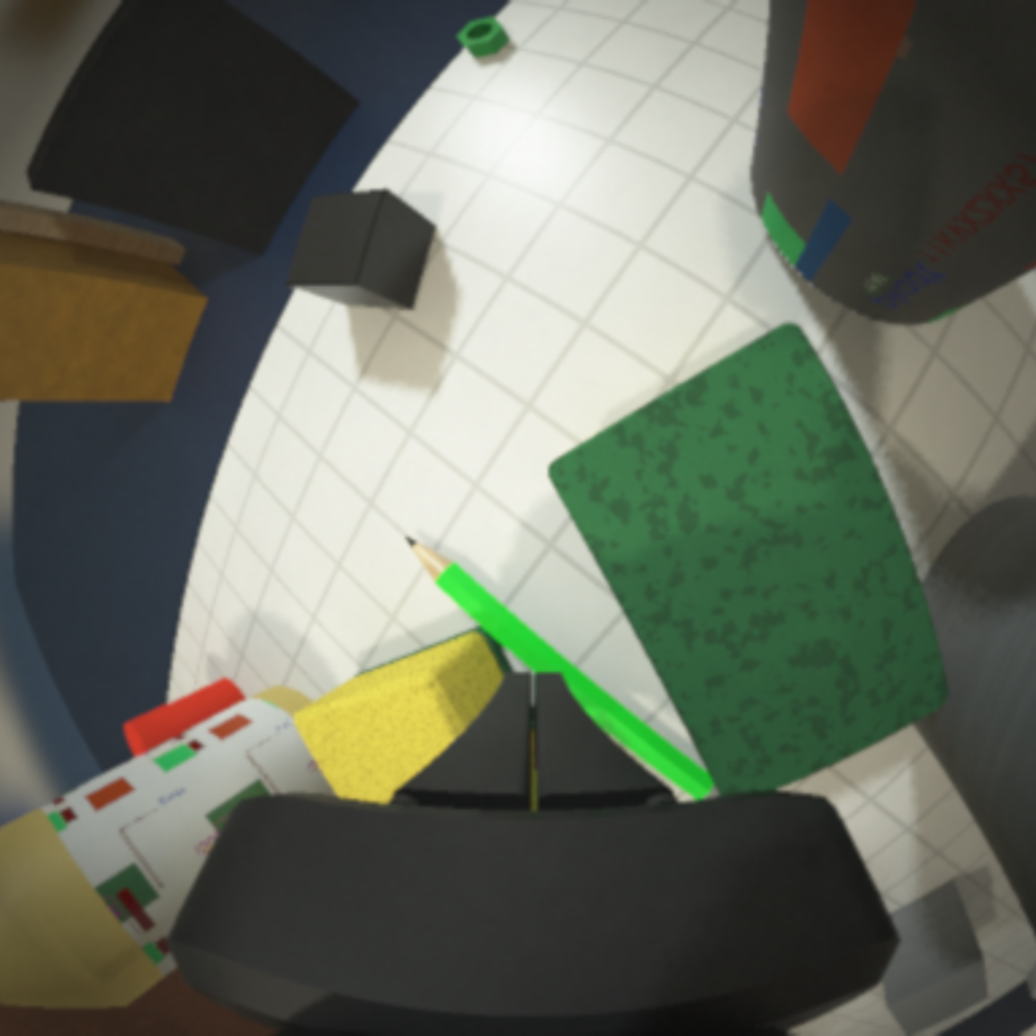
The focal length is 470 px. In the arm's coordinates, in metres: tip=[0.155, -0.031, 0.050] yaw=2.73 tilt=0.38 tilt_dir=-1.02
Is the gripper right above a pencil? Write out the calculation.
Pencil: at (549, 659)
Going straight down, the gripper lands at: (566, 635)
Offset right in the picture ≈ -0.002 m
Offset up in the picture ≈ -0.004 m
Picture right, in the arm's axes = (cos(yaw), sin(yaw)) = (cos(2.73), sin(2.73)) = (-0.916, 0.400)
Picture up, in the arm's axes = (-sin(yaw), cos(yaw)) = (-0.400, -0.916)
Move = offset right × picture right + offset up × picture up = -0.002 × (-0.916, 0.400) + (-0.004) × (-0.400, -0.916) = (0.003, 0.003) m
Target = tip + move = (0.155, -0.031) + (0.003, 0.003) = (0.158, -0.028) m
Distance to move = √(0.003² + 0.003²) = 0.004 m
Lined up (within 0.02 m)? 0.004 < 0.02, so yes
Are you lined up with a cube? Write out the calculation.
Cube: at (362, 249)
Going straight down, the gripper lands at: (566, 635)
Offset right in the picture ≈ -0.047 m
Offset up in the picture ≈ 0.110 m
Picture right, in the arm's axes = (cos(yaw), sin(yaw)) = (cos(2.73), sin(2.73)) = (-0.916, 0.400)
Picture up, in the arm's axes = (-sin(yaw), cos(yaw)) = (-0.400, -0.916)
Move = offset right × picture right + offset up × picture up = -0.047 × (-0.916, 0.400) + 0.110 × (-0.400, -0.916) = (-0.001, -0.120) m
Target = tip + move = (0.155, -0.031) + (-0.001, -0.120) = (0.154, -0.151) m
Distance to move = √((-0.001)² + (-0.120)²) = 0.120 m
Lined up (within 0.02 m)? 0.120 ≥ 0.02, so no
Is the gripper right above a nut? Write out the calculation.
Nut: at (489, 44)
Going straight down, the gripper lands at: (566, 635)
Offset right in the picture ≈ -0.022 m
Offset up in the picture ≈ 0.206 m
Picture right, in the arm's axes = (cos(yaw), sin(yaw)) = (cos(2.73), sin(2.73)) = (-0.916, 0.400)
Picture up, in the arm's axes = (-sin(yaw), cos(yaw)) = (-0.400, -0.916)
Move = offset right × picture right + offset up × picture up = -0.022 × (-0.916, 0.400) + 0.206 × (-0.400, -0.916) = (-0.062, -0.197) m
Target = tip + move = (0.155, -0.031) + (-0.062, -0.197) = (0.093, -0.228) m
Distance to move = √((-0.062)² + (-0.197)²) = 0.207 m
Lined up (within 0.02 m)? 0.207 ≥ 0.02, so no
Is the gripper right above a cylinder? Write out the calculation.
Cylinder: at (182, 716)
Going straight down, the gripper lands at: (566, 635)
Offset right in the picture ≈ -0.165 m
Offset up in the picture ≈ -0.058 m
Picture right, in the arm's axes = (cos(yaw), sin(yaw)) = (cos(2.73), sin(2.73)) = (-0.916, 0.400)
Picture up, in the arm's axes = (-sin(yaw), cos(yaw)) = (-0.400, -0.916)
Move = offset right × picture right + offset up × picture up = -0.165 × (-0.916, 0.400) + (-0.058) × (-0.400, -0.916) = (0.174, -0.013) m
Target = tip + move = (0.155, -0.031) + (0.174, -0.013) = (0.329, -0.044) m
Distance to move = √(0.174² + (-0.013)²) = 0.174 m
Lined up (within 0.02 m)? 0.174 ≥ 0.02, so no
